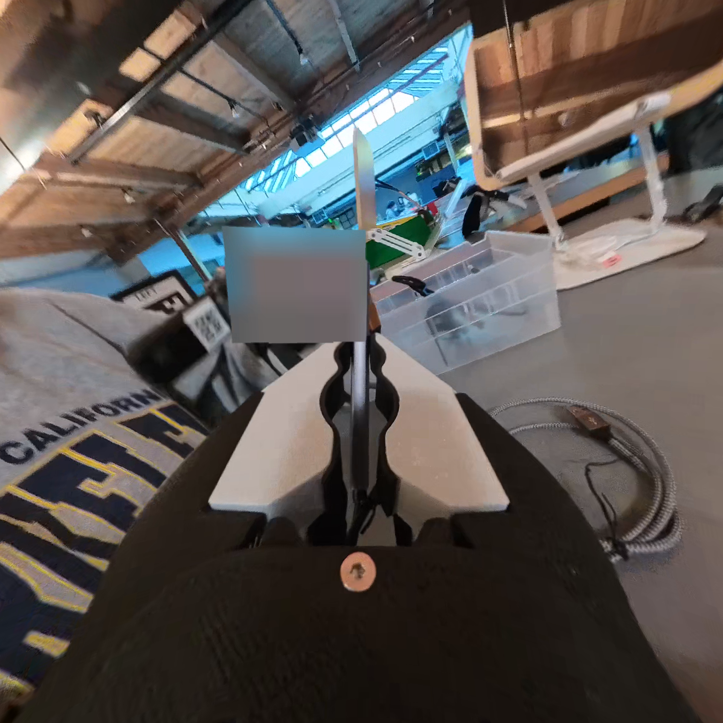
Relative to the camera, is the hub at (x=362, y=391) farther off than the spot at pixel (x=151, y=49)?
No
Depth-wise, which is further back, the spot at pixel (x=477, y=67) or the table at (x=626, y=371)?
spot at pixel (x=477, y=67)
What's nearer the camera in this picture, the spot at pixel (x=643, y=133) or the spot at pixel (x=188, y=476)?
spot at pixel (x=188, y=476)
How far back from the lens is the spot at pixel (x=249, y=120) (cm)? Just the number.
494.1
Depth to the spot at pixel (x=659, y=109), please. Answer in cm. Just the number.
31.9
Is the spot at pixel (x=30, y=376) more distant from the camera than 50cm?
No
